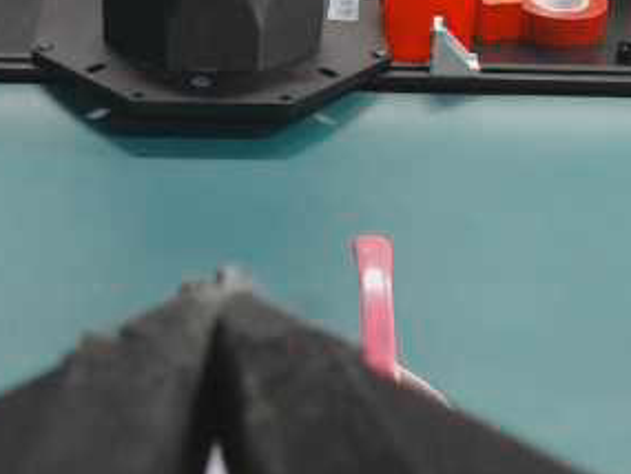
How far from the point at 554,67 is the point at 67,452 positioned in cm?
76.0

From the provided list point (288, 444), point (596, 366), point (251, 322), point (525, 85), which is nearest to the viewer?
point (288, 444)

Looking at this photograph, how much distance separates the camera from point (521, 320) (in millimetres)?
622

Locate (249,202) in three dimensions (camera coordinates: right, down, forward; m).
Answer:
(-0.032, -0.017, 0.683)

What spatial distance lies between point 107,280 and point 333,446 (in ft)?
1.796

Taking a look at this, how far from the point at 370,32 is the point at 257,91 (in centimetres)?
10.2

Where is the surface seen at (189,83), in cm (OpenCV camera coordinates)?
(-6.6, -8.0, 73.6)

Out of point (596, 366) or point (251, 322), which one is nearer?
point (251, 322)

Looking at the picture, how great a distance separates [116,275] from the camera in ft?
2.044

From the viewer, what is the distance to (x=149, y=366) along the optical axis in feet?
0.315

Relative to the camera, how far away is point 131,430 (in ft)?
0.273

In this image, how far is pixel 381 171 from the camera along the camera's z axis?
0.718 metres

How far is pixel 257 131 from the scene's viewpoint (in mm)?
736

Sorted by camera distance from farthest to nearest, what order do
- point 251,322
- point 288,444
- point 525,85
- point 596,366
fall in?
point 525,85, point 596,366, point 251,322, point 288,444

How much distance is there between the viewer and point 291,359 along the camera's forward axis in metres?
0.096

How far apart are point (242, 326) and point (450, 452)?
0.031 metres

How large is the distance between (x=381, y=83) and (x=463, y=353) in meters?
0.234

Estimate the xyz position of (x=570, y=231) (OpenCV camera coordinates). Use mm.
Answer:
(121, -2, 687)

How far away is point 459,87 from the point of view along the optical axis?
0.796 meters

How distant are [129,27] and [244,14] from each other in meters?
0.064

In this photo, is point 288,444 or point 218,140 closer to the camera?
point 288,444

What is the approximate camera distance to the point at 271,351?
99mm
